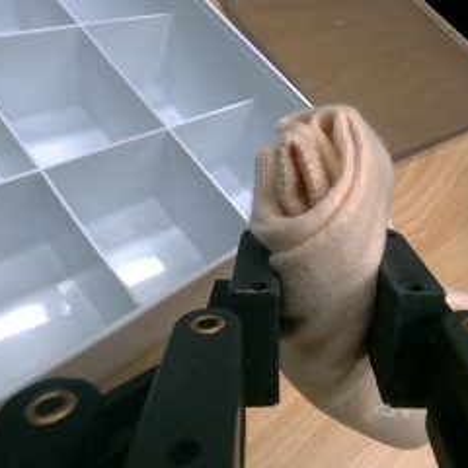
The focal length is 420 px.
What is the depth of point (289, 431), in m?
0.20
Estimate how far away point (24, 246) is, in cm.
19.5
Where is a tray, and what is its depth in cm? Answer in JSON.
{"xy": [71, 117], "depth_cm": 25.2}
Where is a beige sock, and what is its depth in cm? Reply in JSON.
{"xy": [324, 184], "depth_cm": 8.4}
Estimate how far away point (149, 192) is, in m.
0.24
